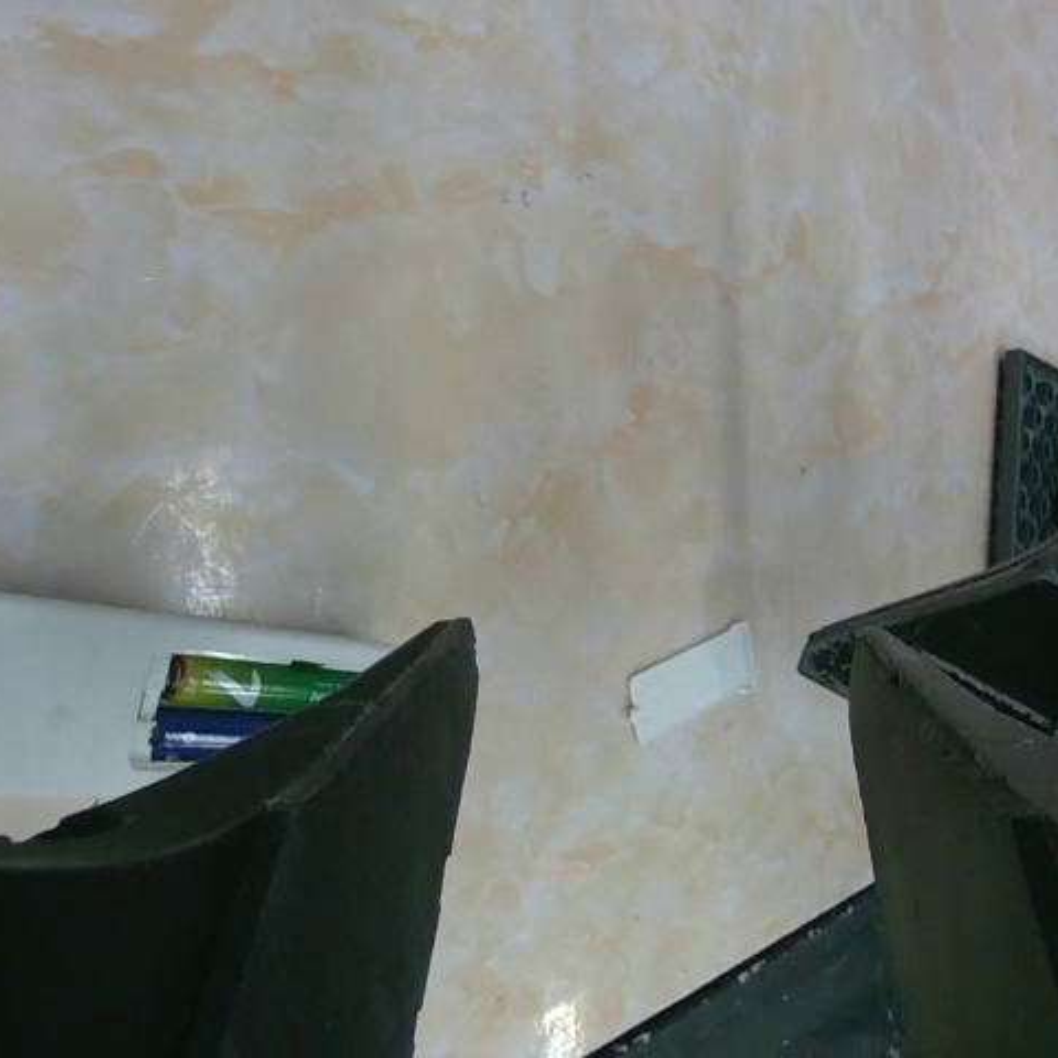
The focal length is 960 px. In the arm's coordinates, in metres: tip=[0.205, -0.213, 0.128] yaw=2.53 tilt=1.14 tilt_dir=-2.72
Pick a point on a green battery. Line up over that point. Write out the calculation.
Green battery: pixel (232, 684)
Where the gripper would land: (295, 616)
Offset right in the picture ≈ -0.024 m
Offset up in the picture ≈ -0.012 m
Picture right, in the arm's axes = (cos(yaw), sin(yaw)) = (cos(2.53), sin(2.53)) = (-0.819, 0.574)
Picture up, in the arm's axes = (-sin(yaw), cos(yaw)) = (-0.574, -0.819)
Move = offset right × picture right + offset up × picture up = -0.024 × (-0.819, 0.574) + (-0.012) × (-0.574, -0.819) = (0.027, -0.004) m
New position = tip + move = (0.205, -0.213) + (0.027, -0.004) = (0.232, -0.217) m
Length of the move = √(0.027² + (-0.004)²) = 0.027 m
Lined up before the move (within 0.02 m)? 0.027 ≥ 0.02, so no
